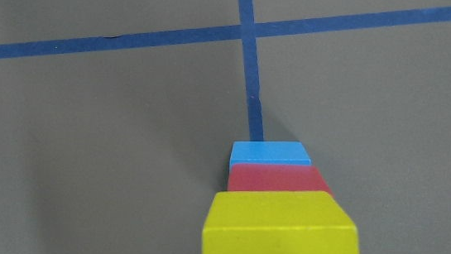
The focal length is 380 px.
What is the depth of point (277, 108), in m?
0.274
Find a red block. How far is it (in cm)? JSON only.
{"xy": [247, 177], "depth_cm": 20.2}
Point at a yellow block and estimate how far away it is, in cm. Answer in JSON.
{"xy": [259, 233], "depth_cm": 13.2}
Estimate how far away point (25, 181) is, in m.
0.281
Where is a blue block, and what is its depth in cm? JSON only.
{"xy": [246, 152], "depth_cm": 24.5}
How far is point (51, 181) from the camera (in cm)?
28.1
